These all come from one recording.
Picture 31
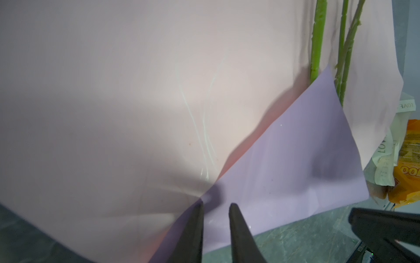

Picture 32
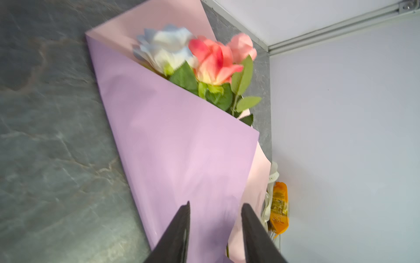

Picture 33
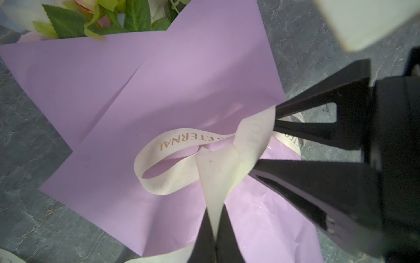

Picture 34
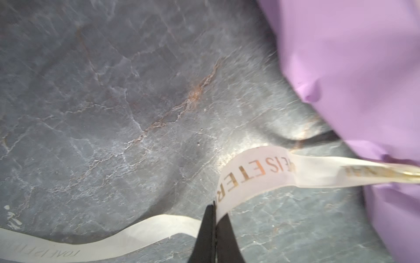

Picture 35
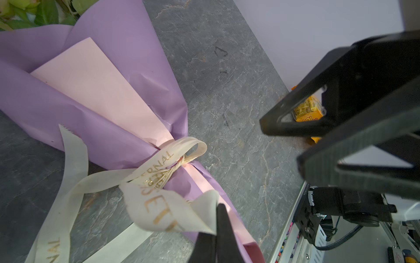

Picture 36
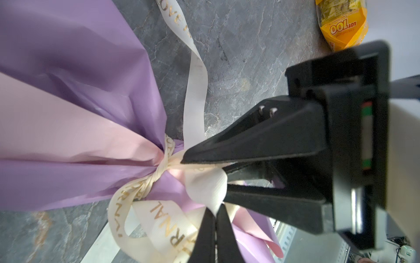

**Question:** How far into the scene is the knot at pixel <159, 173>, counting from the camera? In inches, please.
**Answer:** 4.8

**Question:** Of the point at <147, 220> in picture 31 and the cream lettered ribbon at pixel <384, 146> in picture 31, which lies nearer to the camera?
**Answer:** point at <147, 220> in picture 31

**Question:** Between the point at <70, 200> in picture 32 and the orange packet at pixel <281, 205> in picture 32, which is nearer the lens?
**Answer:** point at <70, 200> in picture 32

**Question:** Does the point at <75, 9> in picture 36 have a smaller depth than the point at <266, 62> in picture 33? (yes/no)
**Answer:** yes

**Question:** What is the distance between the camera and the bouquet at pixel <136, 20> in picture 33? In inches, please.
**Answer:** 5.3

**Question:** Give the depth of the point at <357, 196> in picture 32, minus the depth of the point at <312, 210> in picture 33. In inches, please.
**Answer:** 17.2

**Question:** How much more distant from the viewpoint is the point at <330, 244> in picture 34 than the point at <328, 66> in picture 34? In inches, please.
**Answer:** 4.6

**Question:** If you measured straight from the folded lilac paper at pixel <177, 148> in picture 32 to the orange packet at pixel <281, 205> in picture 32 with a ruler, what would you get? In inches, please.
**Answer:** 21.3

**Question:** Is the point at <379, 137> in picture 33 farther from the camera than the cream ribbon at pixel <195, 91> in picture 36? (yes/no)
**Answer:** no

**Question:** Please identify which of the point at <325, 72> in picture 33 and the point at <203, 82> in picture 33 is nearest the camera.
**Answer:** point at <203, 82> in picture 33

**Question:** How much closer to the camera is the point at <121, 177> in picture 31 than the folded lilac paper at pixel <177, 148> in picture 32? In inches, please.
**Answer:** 4.2

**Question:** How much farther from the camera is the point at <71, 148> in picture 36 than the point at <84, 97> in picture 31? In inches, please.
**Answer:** 1.0

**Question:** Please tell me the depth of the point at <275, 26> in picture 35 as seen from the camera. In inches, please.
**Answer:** 21.1

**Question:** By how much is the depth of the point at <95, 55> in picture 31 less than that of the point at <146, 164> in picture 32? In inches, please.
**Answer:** 4.3

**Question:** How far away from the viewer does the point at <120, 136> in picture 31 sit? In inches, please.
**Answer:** 2.7

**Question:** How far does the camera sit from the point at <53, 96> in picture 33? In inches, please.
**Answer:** 5.7

